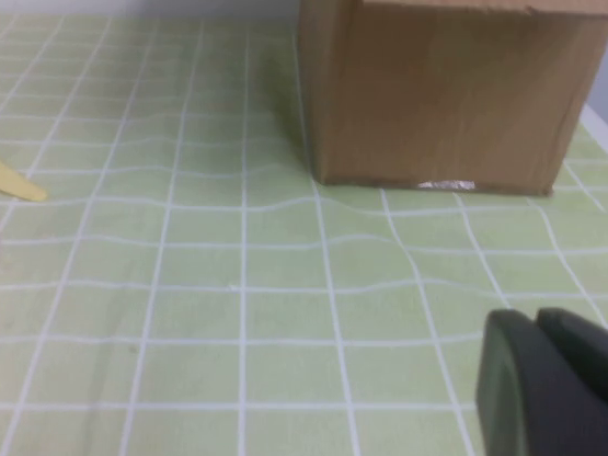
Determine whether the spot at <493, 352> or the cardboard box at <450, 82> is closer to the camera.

the spot at <493, 352>

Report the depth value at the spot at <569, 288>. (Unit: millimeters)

The depth is 378 mm.

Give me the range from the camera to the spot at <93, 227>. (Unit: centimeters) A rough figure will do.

The spot at <93, 227> sits about 39 cm away.

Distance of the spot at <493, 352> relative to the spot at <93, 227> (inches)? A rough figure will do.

Somewhere around 13 in.

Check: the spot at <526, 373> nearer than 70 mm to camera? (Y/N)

N

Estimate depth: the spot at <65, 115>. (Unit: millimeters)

Roughly 509 mm from the viewpoint.

